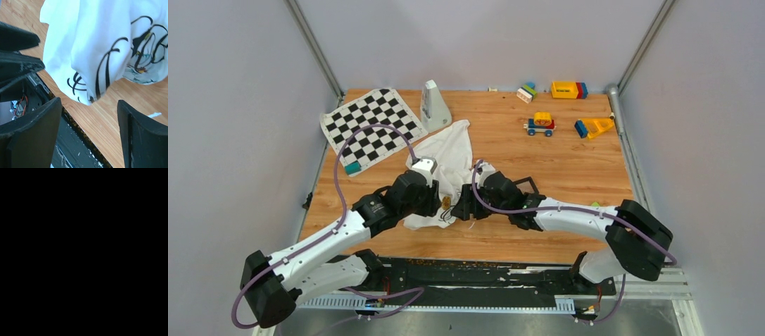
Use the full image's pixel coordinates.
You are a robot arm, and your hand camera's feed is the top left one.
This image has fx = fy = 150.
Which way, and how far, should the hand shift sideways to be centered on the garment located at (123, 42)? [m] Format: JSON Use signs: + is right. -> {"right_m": 0.030}
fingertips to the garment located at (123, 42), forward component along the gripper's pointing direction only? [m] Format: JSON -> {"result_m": 0.025}
